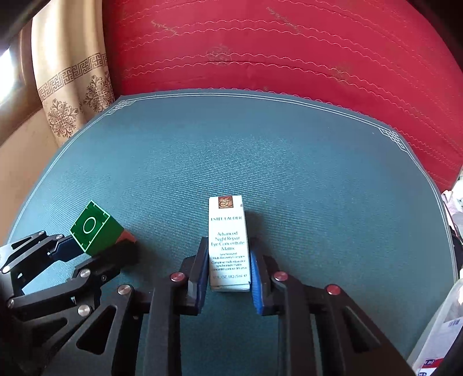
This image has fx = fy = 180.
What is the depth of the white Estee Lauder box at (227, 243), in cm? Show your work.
Actual size ≈ 2.3 cm
Opposite edges: (208, 244), (247, 243)
Size in pixels = sqrt((247 - 208)^2 + (244 - 243)^2) = 39 px
Distance from the camera = focal length * actual size / size in pixels = 180 * 2.3 / 39 = 10.6 cm
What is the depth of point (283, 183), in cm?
16.4
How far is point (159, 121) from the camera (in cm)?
25.6
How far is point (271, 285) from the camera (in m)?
0.075
